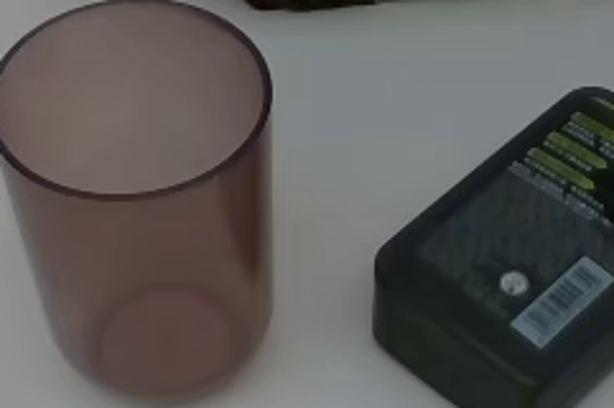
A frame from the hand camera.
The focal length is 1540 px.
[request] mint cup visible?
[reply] No
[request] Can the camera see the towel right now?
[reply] No
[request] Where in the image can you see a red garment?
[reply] I can't spot any red garment.
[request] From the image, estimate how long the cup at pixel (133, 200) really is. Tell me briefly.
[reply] Around 0.108 meters, longest side.
